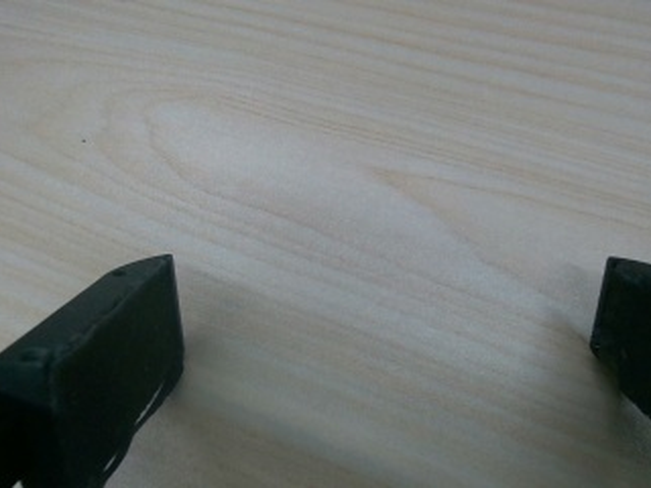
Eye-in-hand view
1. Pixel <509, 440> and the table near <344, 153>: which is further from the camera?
The table near <344, 153>, I'd say.
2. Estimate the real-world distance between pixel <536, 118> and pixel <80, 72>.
Close to 0.140 m.
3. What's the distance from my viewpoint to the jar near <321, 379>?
No jar in view, so I can't say.
